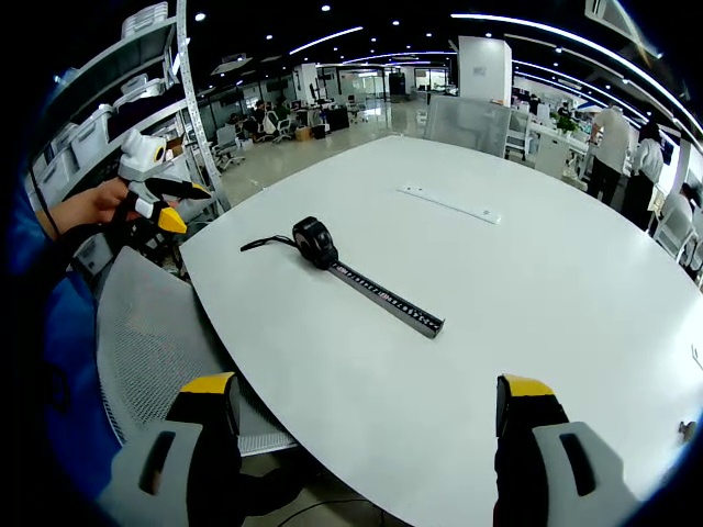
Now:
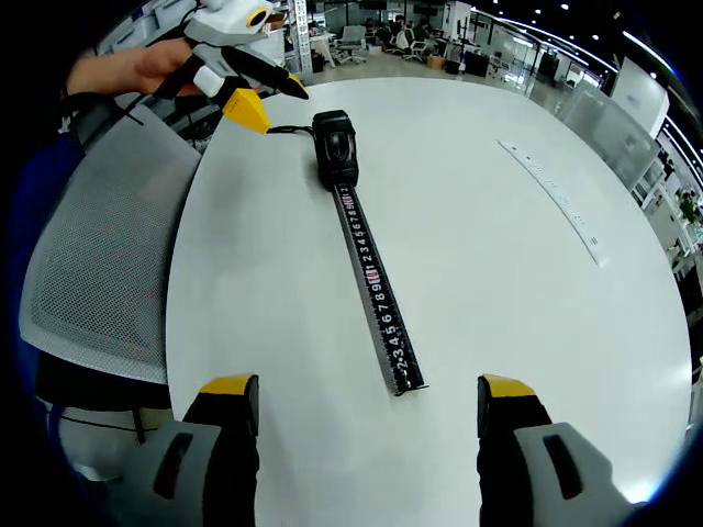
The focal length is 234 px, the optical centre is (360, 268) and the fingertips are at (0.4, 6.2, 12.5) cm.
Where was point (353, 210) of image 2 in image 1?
[348, 272]
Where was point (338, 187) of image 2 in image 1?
[330, 264]
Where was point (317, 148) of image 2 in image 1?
[305, 247]
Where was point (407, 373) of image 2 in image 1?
[431, 323]
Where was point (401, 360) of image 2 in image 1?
[425, 320]
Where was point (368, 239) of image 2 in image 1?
[369, 282]
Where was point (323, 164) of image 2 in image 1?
[313, 255]
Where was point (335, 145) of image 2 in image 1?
[323, 240]
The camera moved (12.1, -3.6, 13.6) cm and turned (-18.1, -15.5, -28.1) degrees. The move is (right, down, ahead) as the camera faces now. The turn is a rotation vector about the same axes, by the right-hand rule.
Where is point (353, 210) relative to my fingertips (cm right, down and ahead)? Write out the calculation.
In image 1: (348, 272)
Lens distortion: small
Corrected for the turn = (348, 272) rotated by (18.1, 15.5, 28.1) degrees = (429, 207)
Disparity in x = 429 - 353 = 76 px
Pixels from centre = 429 - 360 = 69 px
Depth = (focal length × move right - pixels from centre × move ahead) / disparity = (234 × 12.1 - 69 × 13.6) / 76 = (2831.4 - 938.4) / 76 = 1893 / 76 = 24.9 cm
Right of the camera ≈ -0.8 cm
Down from the camera ≈ -6.4 cm
Offset = (right, down, depth) - fingertips = (-0.8, -6.4, 24.9) - (0.4, 6.2, 12.5) = (-1.2, -12.6, 12.4) cm
Between the fingers? no
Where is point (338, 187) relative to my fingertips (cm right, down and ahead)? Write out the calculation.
In image 1: (330, 264)
Lens distortion: small
Corrected for the turn = (330, 264) rotated by (18.1, 15.5, 28.1) degrees = (417, 191)
Disparity in x = 417 - 338 = 79 px
Pixels from centre = 417 - 360 = 57 px
Depth = (focal length × move right - pixels from centre × move ahead) / disparity = (234 × 12.1 - 57 × 13.6) / 79 = (2831.4 - 775.2) / 79 = 2056.2 / 79 = 26.0 cm
Right of the camera ≈ -2.5 cm
Down from the camera ≈ -9.6 cm
Offset = (right, down, depth) - fingertips = (-2.5, -9.6, 26.0) - (0.4, 6.2, 12.5) = (-2.9, -15.8, 13.5) cm
Between the fingers? no
